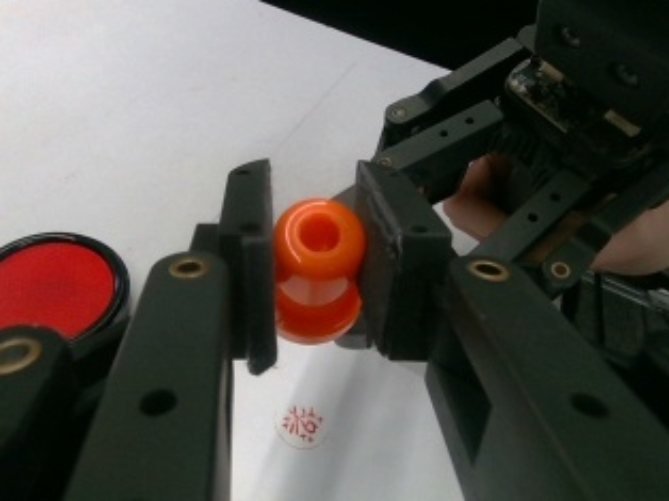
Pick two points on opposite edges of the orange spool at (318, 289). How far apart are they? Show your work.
Physical size ≈ 3.4 cm
Edge pixels: (318, 199), (318, 342)
Apparent size = 342 − 199 = 143 px
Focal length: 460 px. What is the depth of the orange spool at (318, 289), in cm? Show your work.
Depth = focal length × physical size ÷ apparent size = 460 × 3.4 ÷ 143 = 10.9 cm
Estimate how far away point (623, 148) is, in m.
0.136
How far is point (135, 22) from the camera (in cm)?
40.6
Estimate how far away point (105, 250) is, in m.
0.220
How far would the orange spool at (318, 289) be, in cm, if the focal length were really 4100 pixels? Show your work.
Depth = focal length × physical size ÷ apparent size = 4100 × 3.4 ÷ 143 = 97.5 cm
